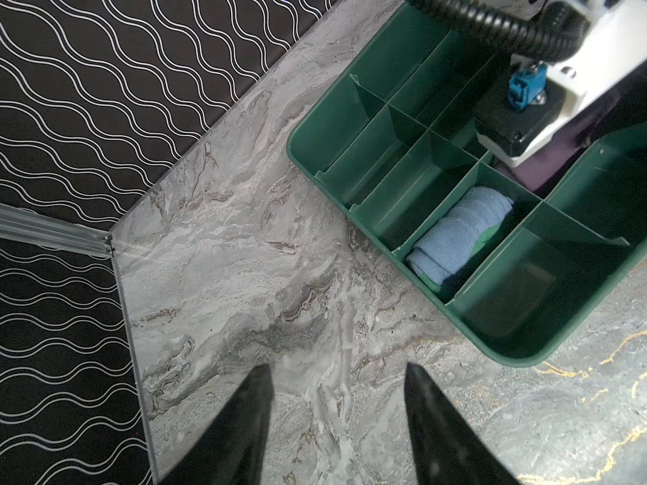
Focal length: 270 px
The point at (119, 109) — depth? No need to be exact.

46 cm

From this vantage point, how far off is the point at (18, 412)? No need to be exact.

37 cm

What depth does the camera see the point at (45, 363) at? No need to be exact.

42 cm

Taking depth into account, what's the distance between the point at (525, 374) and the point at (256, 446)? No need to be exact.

26 cm

